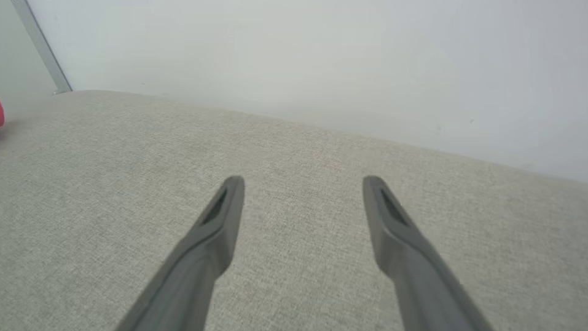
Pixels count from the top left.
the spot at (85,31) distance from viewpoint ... 67.8 centimeters
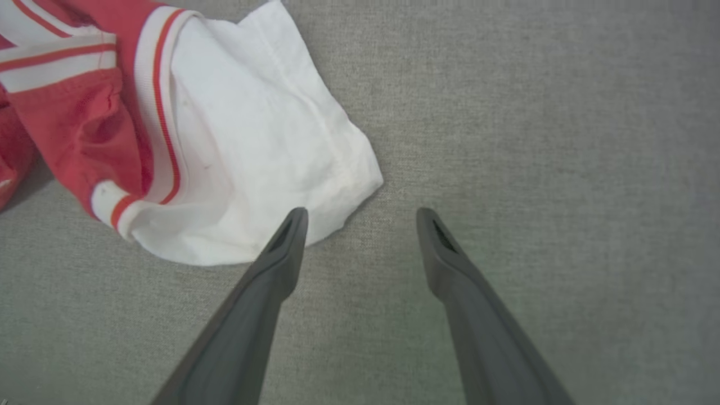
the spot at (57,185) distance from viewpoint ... 15.2 centimeters
